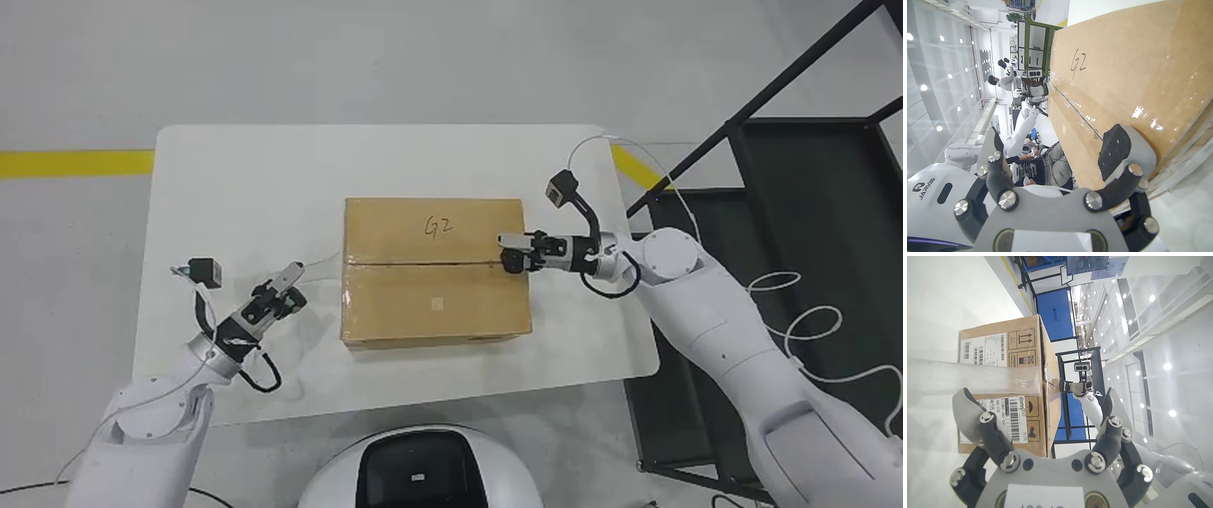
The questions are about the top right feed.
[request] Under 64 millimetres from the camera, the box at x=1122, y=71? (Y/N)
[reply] N
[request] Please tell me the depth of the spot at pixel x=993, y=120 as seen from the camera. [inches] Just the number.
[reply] 226.0
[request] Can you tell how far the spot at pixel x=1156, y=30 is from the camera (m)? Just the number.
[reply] 0.064
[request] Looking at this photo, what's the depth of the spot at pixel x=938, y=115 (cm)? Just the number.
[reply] 382.1
